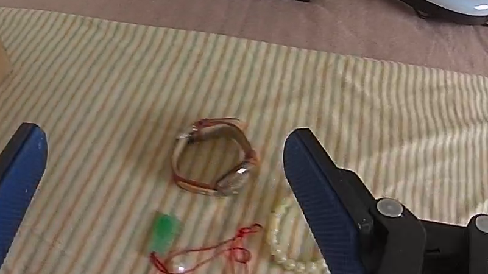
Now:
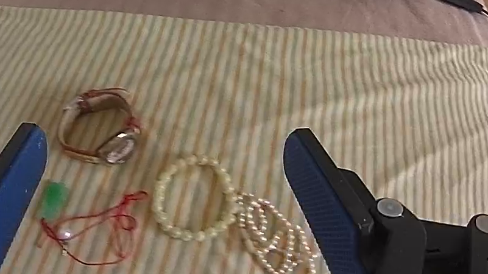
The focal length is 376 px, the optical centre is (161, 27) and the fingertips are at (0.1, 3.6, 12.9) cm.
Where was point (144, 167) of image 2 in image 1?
[258, 199]
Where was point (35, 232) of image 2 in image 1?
[143, 266]
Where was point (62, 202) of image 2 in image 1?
[173, 235]
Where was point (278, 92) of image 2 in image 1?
[378, 126]
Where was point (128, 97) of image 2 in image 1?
[242, 127]
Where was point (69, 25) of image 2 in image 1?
[169, 45]
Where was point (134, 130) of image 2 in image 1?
[253, 163]
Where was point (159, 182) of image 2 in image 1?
[274, 215]
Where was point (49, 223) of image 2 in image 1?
[159, 257]
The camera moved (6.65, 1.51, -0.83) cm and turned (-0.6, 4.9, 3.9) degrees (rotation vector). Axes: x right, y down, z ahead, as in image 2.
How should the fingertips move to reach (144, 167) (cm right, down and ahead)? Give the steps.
Match in image 1: (258, 199)
Lens distortion: too large to triangulate
Depth ≈ 25.2 cm
Right of the camera ≈ -1.2 cm
Down from the camera ≈ 9.8 cm
Offset = (right, down, depth) - fingertips = (-1.2, 9.8, 25.2) - (0.1, 3.6, 12.9) = (-1.3, 6.2, 12.3) cm
Would the fingertips close on that exact spot? no
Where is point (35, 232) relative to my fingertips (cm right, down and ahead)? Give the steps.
Match in image 1: (143, 266)
Lens distortion: too large to triangulate
Depth ≈ 21.7 cm
Right of the camera ≈ -8.6 cm
Down from the camera ≈ 13.9 cm
Offset = (right, down, depth) - fingertips = (-8.6, 13.9, 21.7) - (0.1, 3.6, 12.9) = (-8.7, 10.3, 8.8) cm
Would the fingertips close on that exact spot? no
